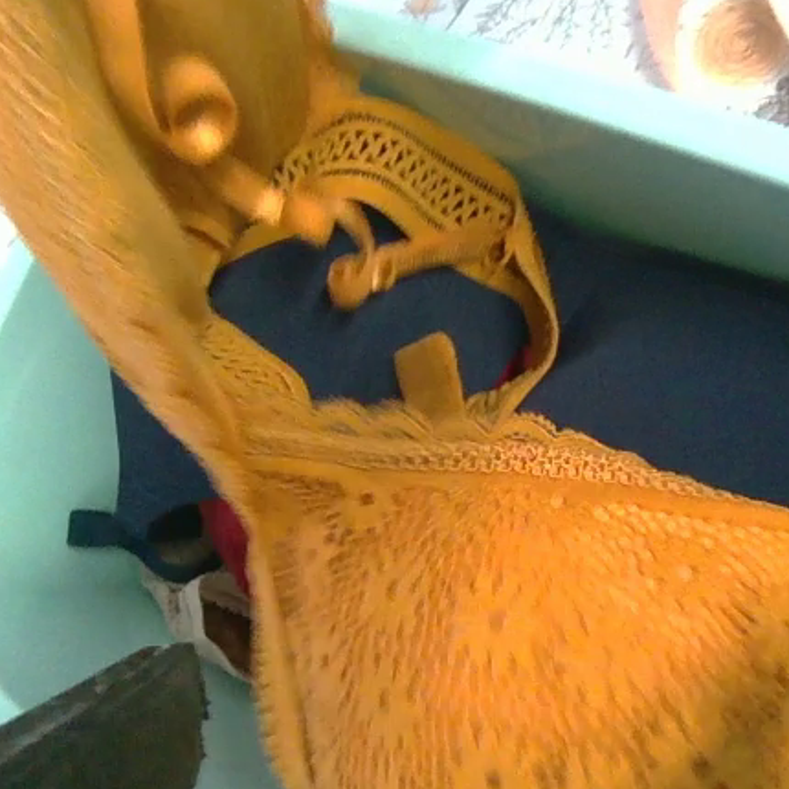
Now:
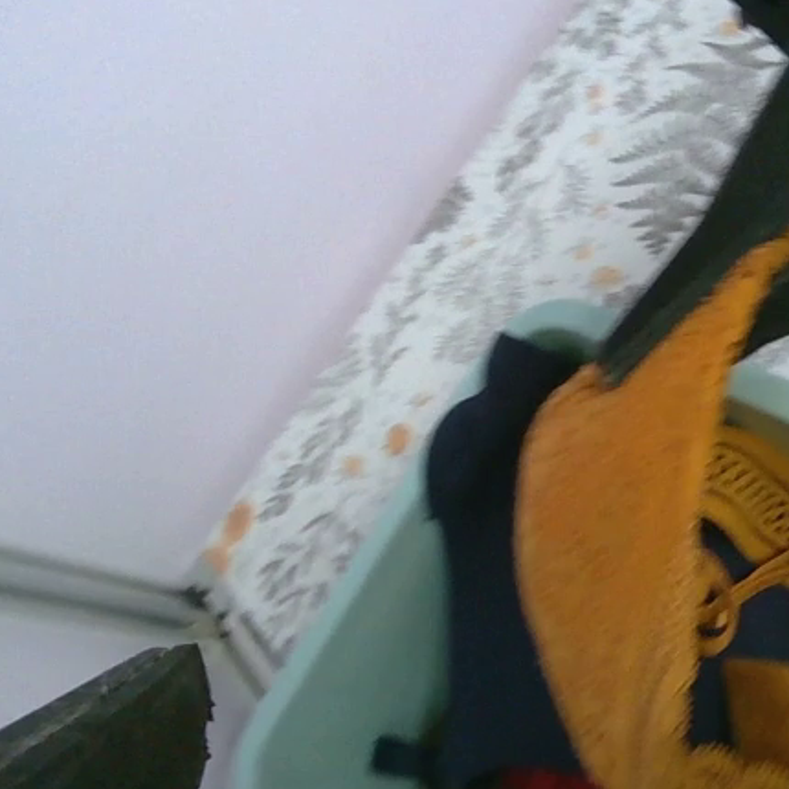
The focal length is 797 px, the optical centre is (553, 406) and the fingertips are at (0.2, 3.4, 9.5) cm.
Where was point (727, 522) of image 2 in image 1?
[390, 206]
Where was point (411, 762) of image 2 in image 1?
[110, 528]
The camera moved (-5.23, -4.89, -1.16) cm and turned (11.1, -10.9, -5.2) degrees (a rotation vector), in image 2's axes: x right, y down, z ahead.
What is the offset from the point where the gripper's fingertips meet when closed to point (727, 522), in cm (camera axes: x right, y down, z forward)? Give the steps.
In image 1: (390, 206)
Lens distortion: small
Corrected for the turn = (390, 206) rotated by (-11.1, 10.9, 5.2) degrees = (558, 360)
Shift in x = 558 − 727 = -169 px
Pixels from centre = 558 − 553 = 5 px
Depth = (focal length × move right − pixels from centre × move ahead) / shift = (797 × (-5.23) − 5 × (-1.16)) / (-169) = (-4168.31 − (-5.8)) / (-169) = -4162.51 / (-169) = 24.6 cm
Right of the camera = (x − centre x) × depth / focal length = (727 − 553) × 24.6 / 797 = 5.4 cm
Down from the camera = (y − centre y) × depth / focal length = (522 − 406) × 24.6 / 797 = 3.6 cm
From the fingertips = (right, down, depth) − fingertips = (5.4, 3.6, 24.6) − (0.2, 3.4, 9.5) = (5.2, 0.2, 15.1) cm
Between the fingers? no
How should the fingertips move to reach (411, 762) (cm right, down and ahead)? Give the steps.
In image 1: (110, 528)
Lens distortion: small
Corrected for the turn = (110, 528) rotated by (-11.1, 10.9, 5.2) degrees = (262, 642)
Shift in x = 262 − 411 = -149 px
Pixels from centre = 262 − 553 = -291 px
Depth = (focal length × move right − pixels from centre × move ahead) / shift = (797 × (-5.23) − (-291) × (-1.16)) / (-149) = (-4168.31 − 337.56) / (-149) = -4505.87 / (-149) = 30.2 cm
Right of the camera = (x − centre x) × depth / focal length = (411 − 553) × 30.2 / 797 = -5.4 cm
Down from the camera = (y − centre y) × depth / focal length = (762 − 406) × 30.2 / 797 = 13.5 cm
From the fingertips = (right, down, depth) − fingertips = (-5.4, 13.5, 30.2) − (0.2, 3.4, 9.5) = (-5.6, 10.1, 20.7) cm
Between the fingers? no
